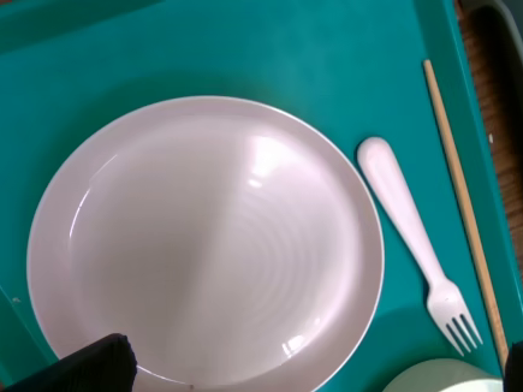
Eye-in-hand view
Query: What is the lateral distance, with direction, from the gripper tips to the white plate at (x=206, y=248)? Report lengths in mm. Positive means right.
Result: -65
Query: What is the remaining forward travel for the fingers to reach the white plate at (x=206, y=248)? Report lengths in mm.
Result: 123
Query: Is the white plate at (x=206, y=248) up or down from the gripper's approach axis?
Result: down
